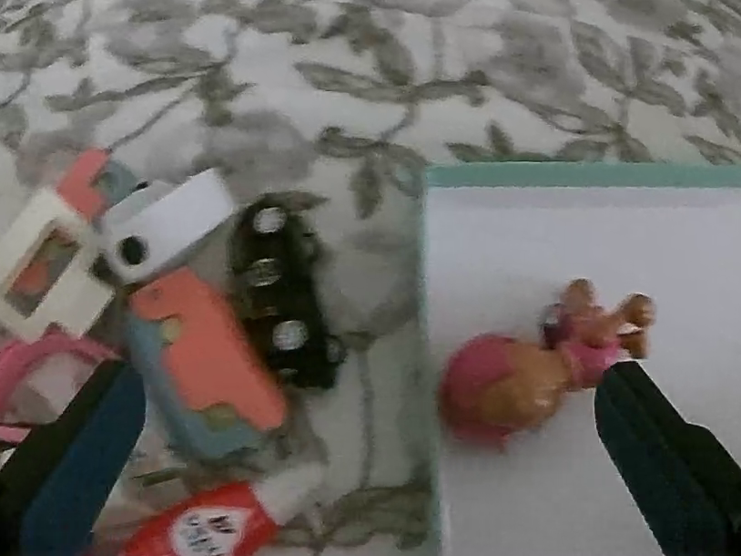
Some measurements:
Measure the black toy car at pixel (275, 251) for me, longest side. -> The span of the black toy car at pixel (275, 251) along its longest direction is 70 millimetres.
What's the distance to the black toy car at pixel (275, 251) from the camera position? -> Seen from the camera, the black toy car at pixel (275, 251) lies at a depth of 195 millimetres.
Hey, how wide's the black toy car at pixel (275, 251)? -> Measured across, the black toy car at pixel (275, 251) comes to 29 millimetres.
What's the camera's distance to the red bottle at pixel (188, 547)? -> The camera sees the red bottle at pixel (188, 547) at a depth of 150 millimetres.
